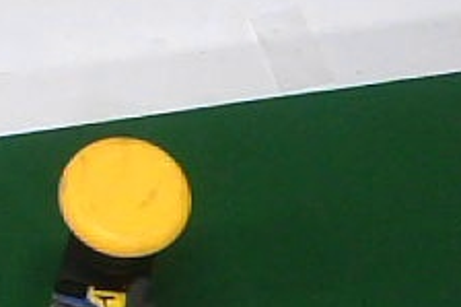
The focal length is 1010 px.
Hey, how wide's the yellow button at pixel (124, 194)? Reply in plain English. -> Around 3.9 cm across.
